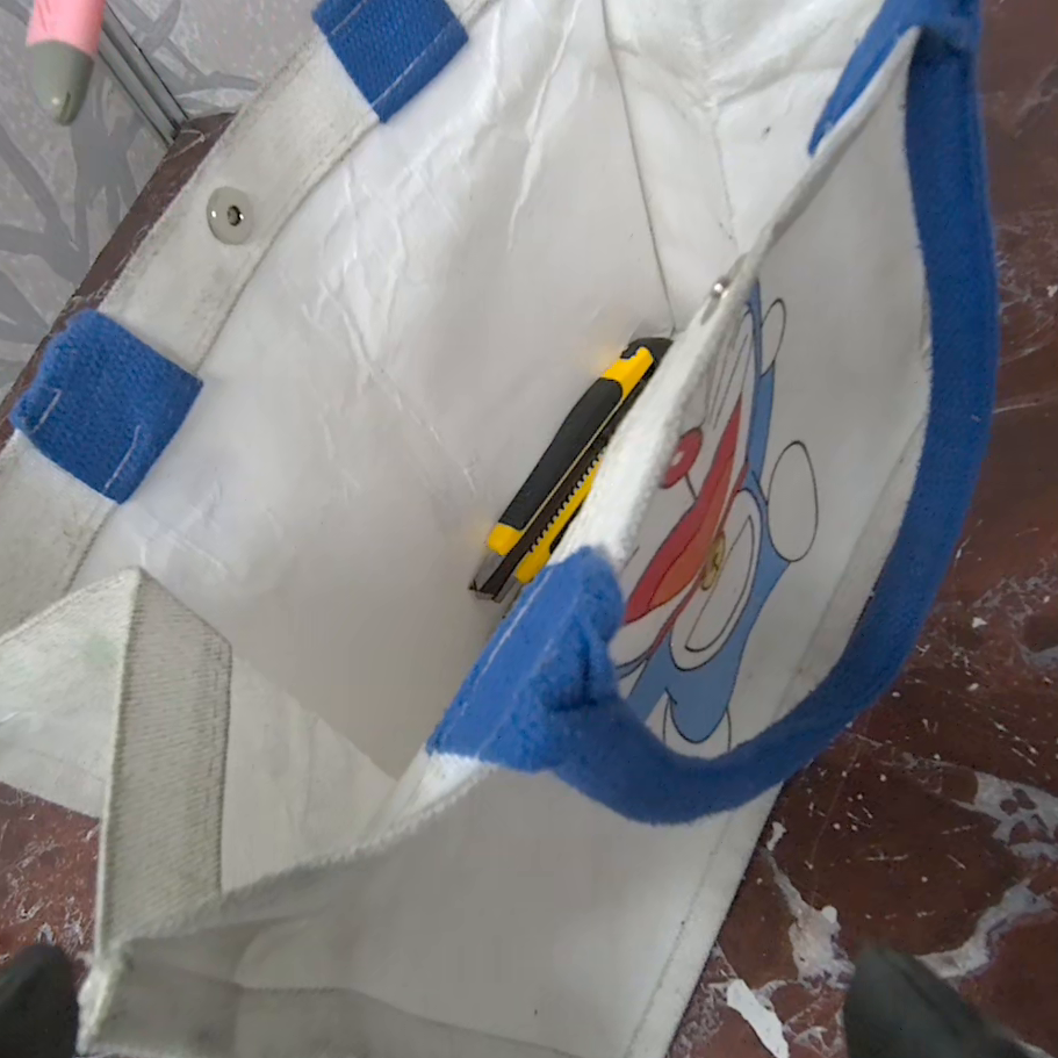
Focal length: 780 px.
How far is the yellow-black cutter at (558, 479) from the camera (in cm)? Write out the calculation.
Actual size ≈ 14.5 cm
Edge pixels: (488, 598), (643, 338)
Size in pixels = √((643 - 488)² + (598 - 338)²) = 303 px
Distance = focal length × actual size / size in pixels = 780 × 14.5 / 303 = 37.3 cm
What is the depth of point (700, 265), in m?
0.347
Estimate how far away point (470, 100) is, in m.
0.262
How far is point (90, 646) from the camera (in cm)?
16.7
